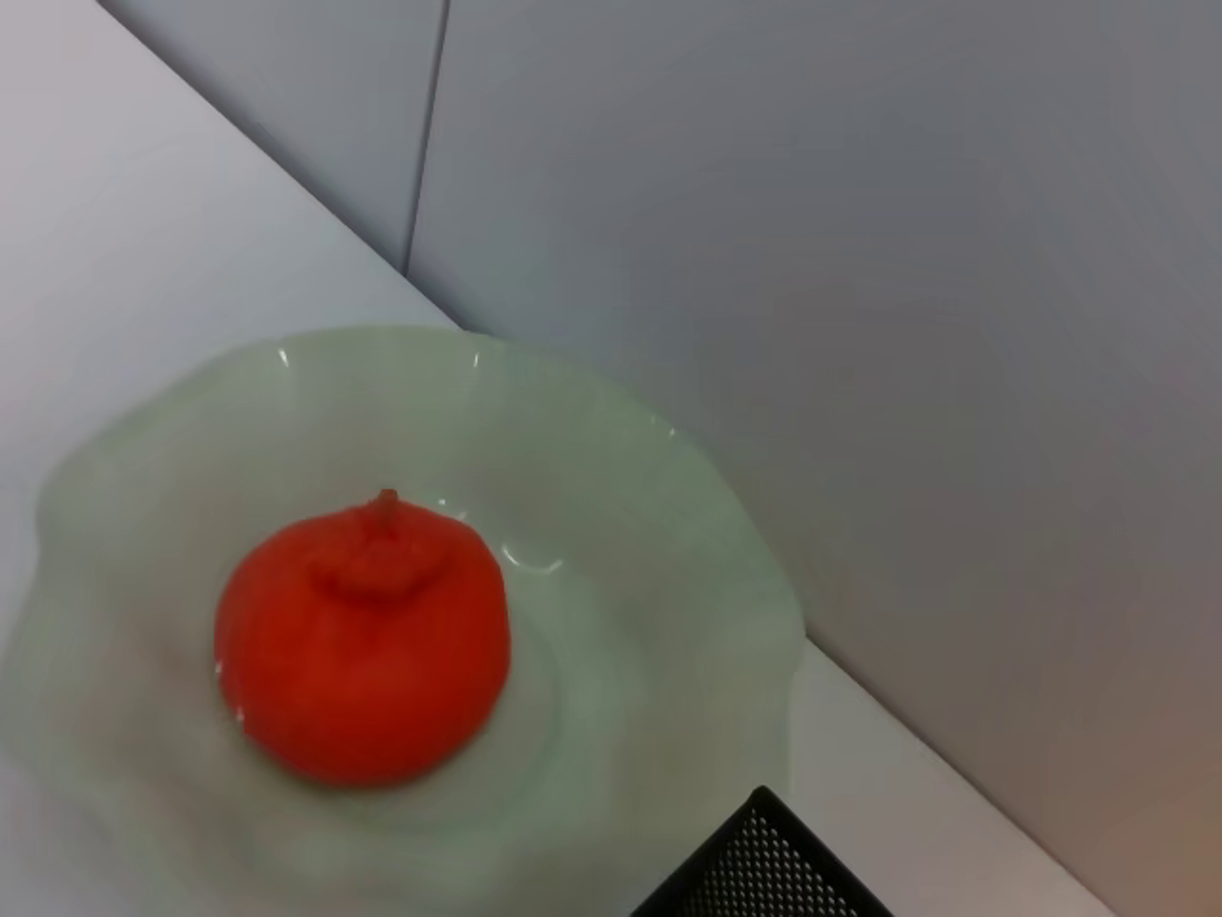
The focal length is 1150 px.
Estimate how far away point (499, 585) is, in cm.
34.7
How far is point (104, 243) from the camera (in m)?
0.462
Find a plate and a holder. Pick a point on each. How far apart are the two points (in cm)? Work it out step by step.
Plate: at (686, 574), depth ≈ 38.2 cm
Holder: at (762, 870), depth ≈ 24.5 cm
Offset across the image ≈ 4.9 cm
Depth offset = 38.2 - 24.5 = 13.7 cm
Straight-line distance = √(offset across the image² + depth offset²) = √(4.9² + 13.7²) = 14.5 cm
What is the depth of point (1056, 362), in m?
0.310
